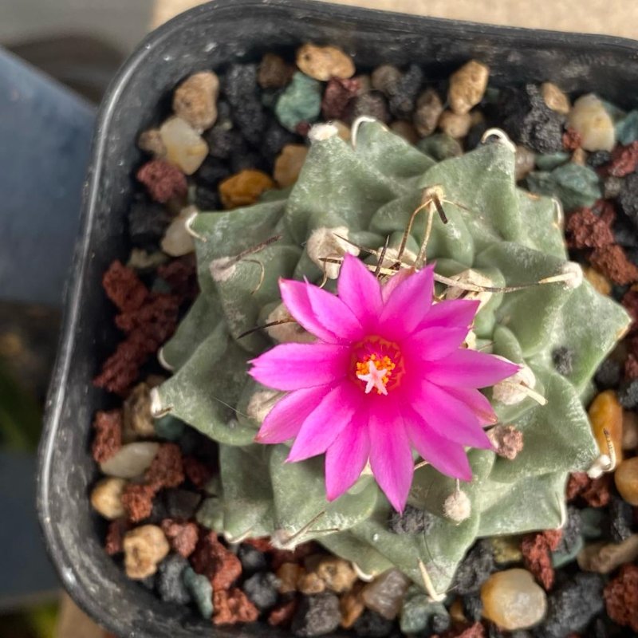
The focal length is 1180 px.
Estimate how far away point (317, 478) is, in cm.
12.7
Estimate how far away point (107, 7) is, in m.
0.194
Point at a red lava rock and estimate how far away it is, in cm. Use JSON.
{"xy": [538, 558], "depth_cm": 14.4}
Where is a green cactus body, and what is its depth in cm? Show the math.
Position in the image: (502, 327)
Edges: (199, 518), (557, 218)
Apparent size = sqrt((557 - 199)**2 + (518 - 218)**2) = 467 px
True size ~ 5.1 cm
Depth = focal length * true size / apparent size = 1180 * 5.1 / 467 = 12.9 cm
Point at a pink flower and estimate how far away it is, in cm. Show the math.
Position in the image: (379, 381)
Edges: (269, 350), (496, 419)
Apparent size = sqrt((496 - 269)**2 + (419 - 350)**2) = 237 px
True size ~ 2.2 cm
Depth = focal length * true size / apparent size = 1180 * 2.2 / 237 = 11.0 cm
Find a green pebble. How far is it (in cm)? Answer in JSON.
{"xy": [299, 102], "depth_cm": 15.3}
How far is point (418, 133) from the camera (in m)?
0.154
